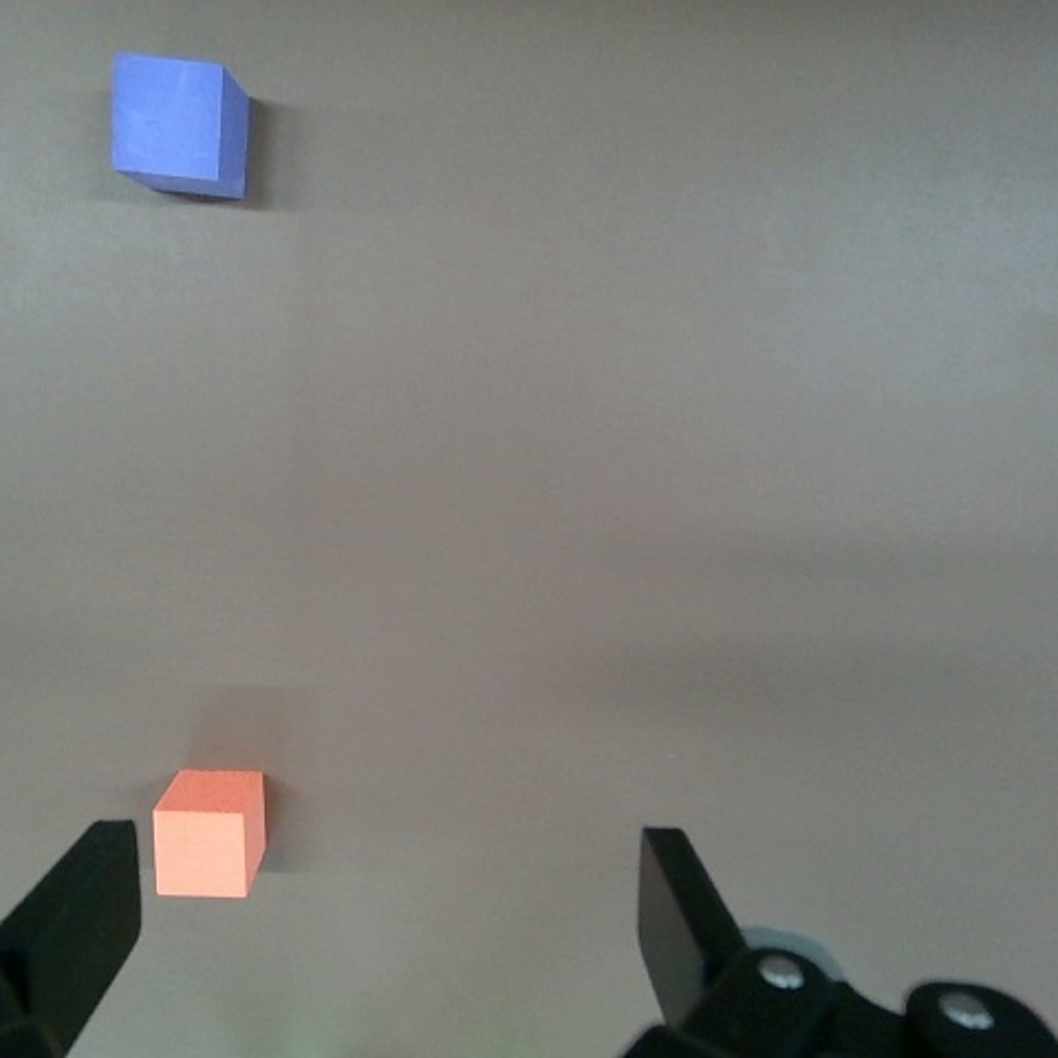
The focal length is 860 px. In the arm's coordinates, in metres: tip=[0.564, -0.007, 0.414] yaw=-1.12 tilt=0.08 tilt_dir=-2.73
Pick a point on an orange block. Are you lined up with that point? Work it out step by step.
Orange block: at (210, 814)
Where the gripper would land: (432, 503)
Gap right in the picture ≈ -0.150 m
Gap up in the picture ≈ -0.197 m
Picture right, in the arm's axes = (cos(yaw), sin(yaw)) = (cos(-1.12), sin(-1.12)) = (0.436, -0.900)
Picture up, in the arm's axes = (-sin(yaw), cos(yaw)) = (0.900, 0.436)
Move = gap right · picture right + gap up · picture up = -0.150 · (0.436, -0.900) + (-0.197) · (0.900, 0.436) = (-0.243, 0.049) m
Goal = tip + move = (0.564, -0.007) + (-0.243, 0.049) = (0.321, 0.042) m
Distance to move = √((-0.243)² + 0.049²) = 0.248 m
Lined up (within 0.02 m)? 0.248 ≥ 0.02, so no
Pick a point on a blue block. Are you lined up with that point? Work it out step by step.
Blue block: at (179, 109)
Where the gripper would land: (432, 503)
Gap right in the picture ≈ -0.133 m
Gap up in the picture ≈ 0.231 m
Picture right, in the arm's axes = (cos(yaw), sin(yaw)) = (cos(-1.12), sin(-1.12)) = (0.436, -0.900)
Picture up, in the arm's axes = (-sin(yaw), cos(yaw)) = (0.900, 0.436)
Move = gap right · picture right + gap up · picture up = -0.133 · (0.436, -0.900) + 0.231 · (0.900, 0.436) = (0.150, 0.220) m
Goal = tip + move = (0.564, -0.007) + (0.150, 0.220) = (0.714, 0.213) m
Distance to move = √(0.150² + 0.220²) = 0.266 m
Lined up (within 0.02 m)? 0.266 ≥ 0.02, so no
